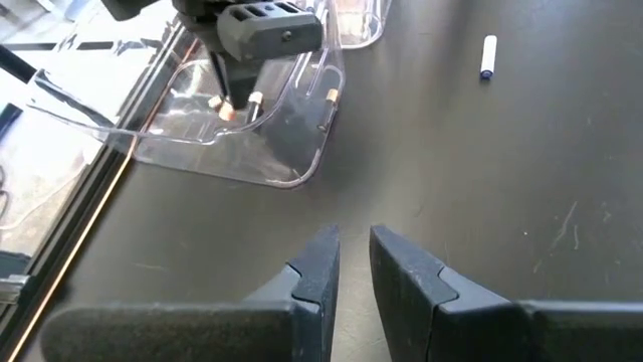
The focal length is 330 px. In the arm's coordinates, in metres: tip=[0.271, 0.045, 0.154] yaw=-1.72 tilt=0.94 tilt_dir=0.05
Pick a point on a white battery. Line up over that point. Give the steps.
White battery: at (489, 45)
Where the gripper would land: (394, 317)
Gap right in the image ≈ 0.118 m
Gap up in the image ≈ 0.227 m
Image right, in the arm's axes = (cos(yaw), sin(yaw)) = (cos(-1.72), sin(-1.72)) = (-0.149, -0.989)
Image up, in the arm's axes = (-sin(yaw), cos(yaw)) = (0.989, -0.149)
Move = gap right × image right + gap up × image up = 0.118 × (-0.149, -0.989) + 0.227 × (0.989, -0.149) = (0.207, -0.151) m
Goal = tip + move = (0.271, 0.045) + (0.207, -0.151) = (0.478, -0.106) m
Distance to move = √(0.207² + (-0.151)²) = 0.256 m
Already lined up (within 0.02 m)? 0.256 ≥ 0.02, so no
